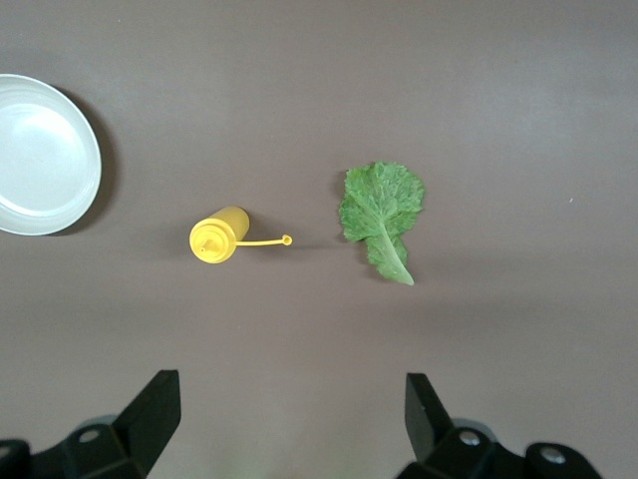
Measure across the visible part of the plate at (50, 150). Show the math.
Actual size ≈ 18.5 cm
Edge pixels: (50, 86), (50, 233)
Size in the image = 233 - 86 = 147 px
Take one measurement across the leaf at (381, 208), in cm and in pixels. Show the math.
Actual size ≈ 13.9 cm
Edge pixels: (374, 263), (387, 163)
Size in the image = √((387 - 374)² + (263 - 163)²) = 101 px
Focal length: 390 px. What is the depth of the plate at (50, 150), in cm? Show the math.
Distance from the camera = focal length × actual size / size in the image = 390 × 18.5 / 147 = 49.1 cm
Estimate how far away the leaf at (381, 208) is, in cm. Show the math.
Distance from the camera = focal length × actual size / size in the image = 390 × 13.9 / 101 = 53.7 cm
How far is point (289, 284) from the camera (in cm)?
55.8
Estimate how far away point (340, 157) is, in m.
0.525
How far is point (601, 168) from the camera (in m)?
0.541
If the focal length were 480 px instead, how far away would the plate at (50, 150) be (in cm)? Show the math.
Distance from the camera = focal length × actual size / size in the image = 480 × 18.5 / 147 = 60.4 cm
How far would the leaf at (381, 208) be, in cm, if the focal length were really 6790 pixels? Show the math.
Distance from the camera = focal length × actual size / size in the image = 6790 × 13.9 / 101 = 934.5 cm
